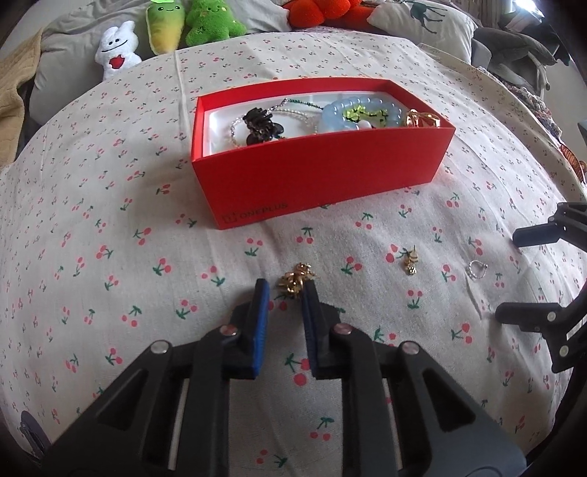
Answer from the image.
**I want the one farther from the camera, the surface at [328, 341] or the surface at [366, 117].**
surface at [366, 117]

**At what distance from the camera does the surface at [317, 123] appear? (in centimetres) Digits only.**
14.5

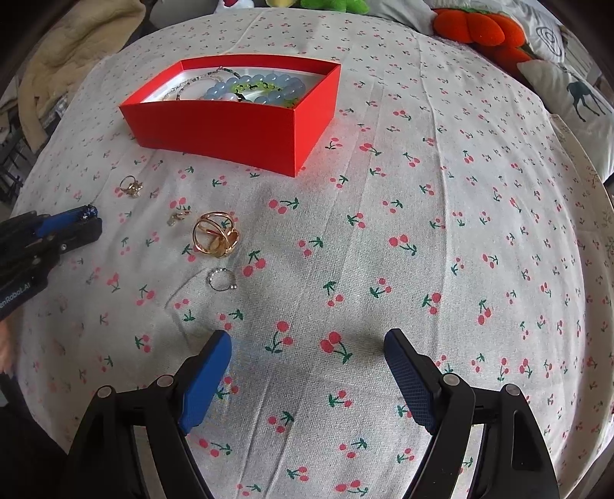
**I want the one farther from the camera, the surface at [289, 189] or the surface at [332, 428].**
surface at [289, 189]

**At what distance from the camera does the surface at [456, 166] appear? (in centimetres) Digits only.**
16.5

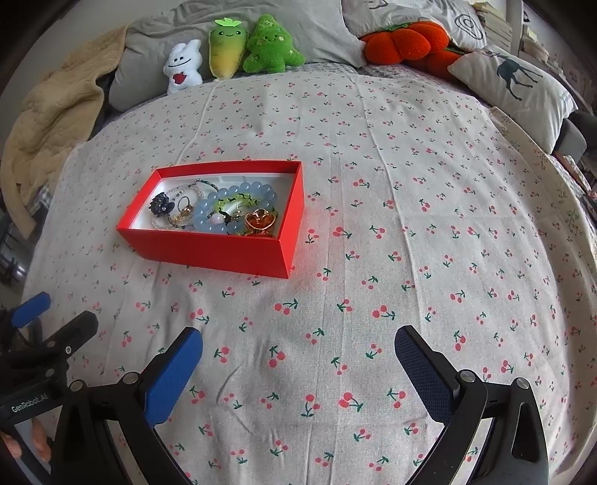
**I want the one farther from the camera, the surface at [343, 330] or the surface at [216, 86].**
surface at [216, 86]

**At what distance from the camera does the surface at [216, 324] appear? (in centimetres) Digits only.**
18.2

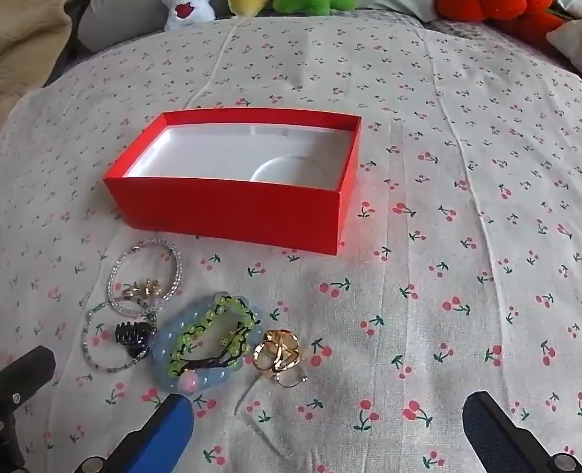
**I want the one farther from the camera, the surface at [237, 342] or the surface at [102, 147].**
surface at [102, 147]

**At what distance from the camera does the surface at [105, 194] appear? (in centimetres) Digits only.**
27.6

